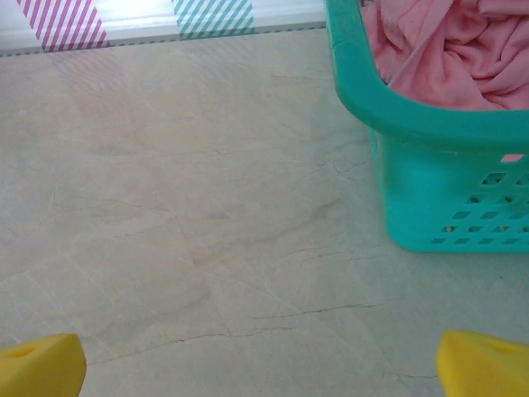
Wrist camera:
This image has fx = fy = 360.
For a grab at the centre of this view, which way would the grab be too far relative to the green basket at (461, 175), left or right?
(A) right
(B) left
(B)
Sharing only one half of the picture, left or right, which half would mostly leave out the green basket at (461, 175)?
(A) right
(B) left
(B)
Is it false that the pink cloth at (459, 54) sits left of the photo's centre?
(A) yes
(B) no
(A)
